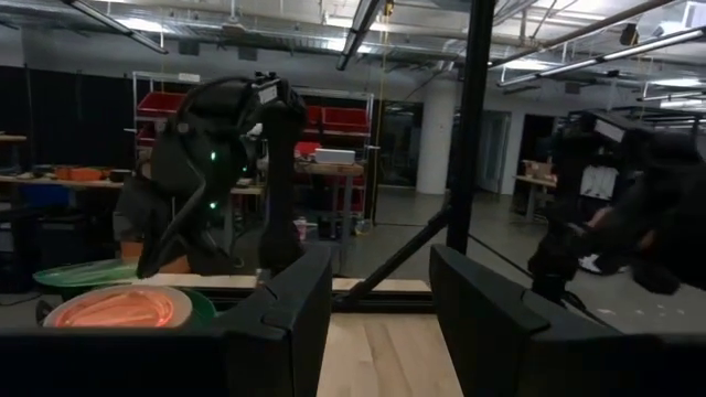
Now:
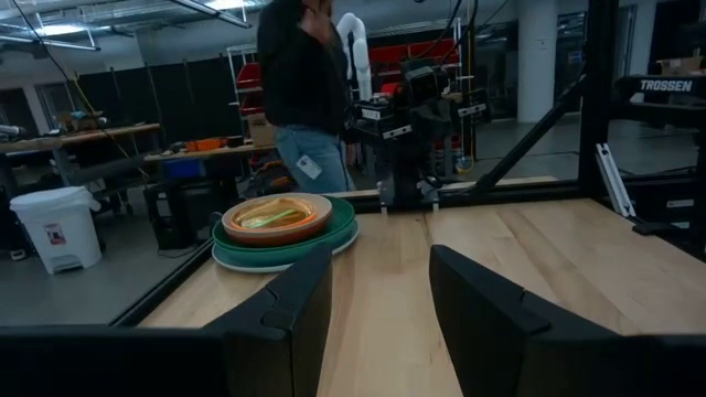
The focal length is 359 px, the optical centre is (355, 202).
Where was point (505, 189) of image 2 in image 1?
[379, 296]
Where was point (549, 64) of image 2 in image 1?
[445, 147]
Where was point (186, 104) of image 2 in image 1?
[70, 119]
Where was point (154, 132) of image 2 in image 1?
[17, 146]
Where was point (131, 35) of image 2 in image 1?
[15, 28]
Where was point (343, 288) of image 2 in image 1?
out of view
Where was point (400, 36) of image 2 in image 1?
[319, 97]
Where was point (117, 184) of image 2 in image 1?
out of view
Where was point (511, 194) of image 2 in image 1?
[382, 304]
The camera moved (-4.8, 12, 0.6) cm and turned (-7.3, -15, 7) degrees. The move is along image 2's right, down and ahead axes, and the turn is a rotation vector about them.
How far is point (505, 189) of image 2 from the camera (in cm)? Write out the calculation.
Same point in image 1: (379, 296)
Lens distortion: small
Without the rotation = (379, 296) rotated by (7.3, 15, -7) degrees = (485, 243)
Shift in y = 243 − 189 = 54 px
Pixels from centre = 243 − 202 = 41 px
Depth = (focal length × move down − pixels from centre × move ahead) / shift = (359 × 12 − 41 × 0.6) / 54 = (4308 − 24.6) / 54 = 4283.4 / 54 = 79.3 cm
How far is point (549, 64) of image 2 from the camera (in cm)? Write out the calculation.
Same point in image 1: (445, 147)
Lens distortion: small
Without the rotation = (445, 147) rotated by (7.3, 15, -7) degrees = (548, 71)
Shift in y = 71 − 64 = 7 px, too small to triangulate
Estimated depth ≈ 512.5 cm
